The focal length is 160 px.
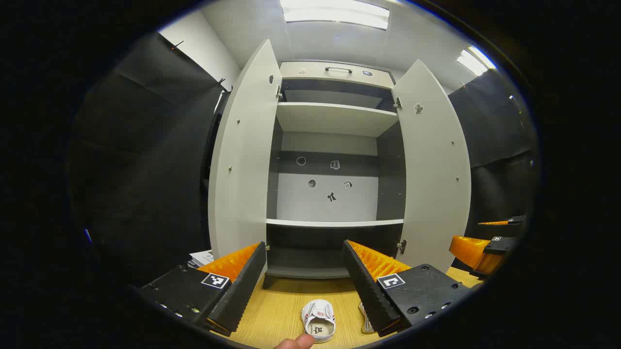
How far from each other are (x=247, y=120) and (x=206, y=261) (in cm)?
55.2

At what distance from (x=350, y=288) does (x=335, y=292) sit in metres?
0.064

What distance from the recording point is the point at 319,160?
728 millimetres

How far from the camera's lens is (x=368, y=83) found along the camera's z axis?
54.2 cm

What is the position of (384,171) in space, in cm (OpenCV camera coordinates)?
(35.5, -2.4, 66.1)

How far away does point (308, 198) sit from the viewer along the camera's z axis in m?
0.714

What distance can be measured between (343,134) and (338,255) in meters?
0.657

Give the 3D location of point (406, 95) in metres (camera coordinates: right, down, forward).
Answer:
(0.359, -0.338, 0.409)

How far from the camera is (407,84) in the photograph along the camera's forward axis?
38.6cm

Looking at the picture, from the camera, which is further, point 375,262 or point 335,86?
point 335,86

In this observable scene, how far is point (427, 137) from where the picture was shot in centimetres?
35.3

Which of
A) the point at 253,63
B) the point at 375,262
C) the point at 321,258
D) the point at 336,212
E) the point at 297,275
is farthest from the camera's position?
the point at 336,212

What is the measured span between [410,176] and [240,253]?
53.8 cm

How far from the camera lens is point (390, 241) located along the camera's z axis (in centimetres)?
50.6

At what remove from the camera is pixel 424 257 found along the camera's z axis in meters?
0.302

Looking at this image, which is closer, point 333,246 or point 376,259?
point 376,259

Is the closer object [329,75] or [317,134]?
[329,75]

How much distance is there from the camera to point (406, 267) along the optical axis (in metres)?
0.078

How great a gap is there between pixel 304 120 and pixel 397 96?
428 millimetres

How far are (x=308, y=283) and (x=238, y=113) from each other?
0.677 m

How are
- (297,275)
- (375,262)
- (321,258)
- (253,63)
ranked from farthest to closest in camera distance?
(321,258)
(297,275)
(253,63)
(375,262)

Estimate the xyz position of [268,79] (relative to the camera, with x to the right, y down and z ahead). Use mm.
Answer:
(-134, -368, 409)

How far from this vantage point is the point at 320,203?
0.715m
